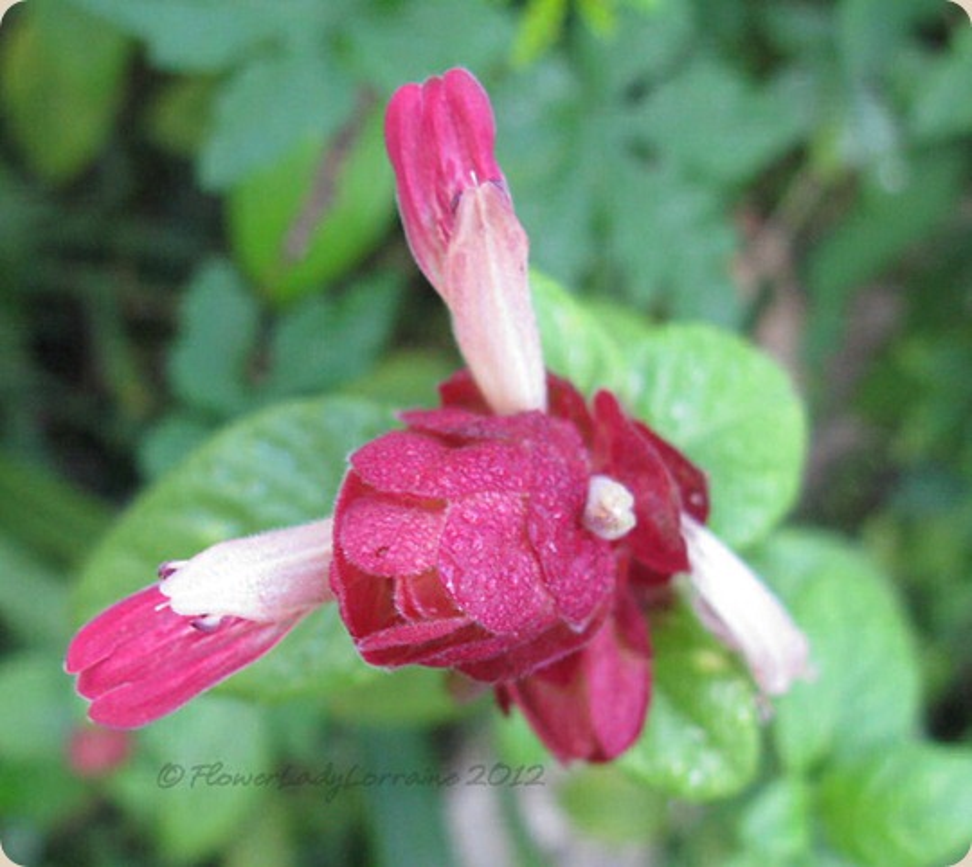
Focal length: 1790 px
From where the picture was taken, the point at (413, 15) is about 21.4 cm away.
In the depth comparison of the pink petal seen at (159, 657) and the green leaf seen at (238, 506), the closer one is the pink petal.
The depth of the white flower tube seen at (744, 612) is 14.5 cm.
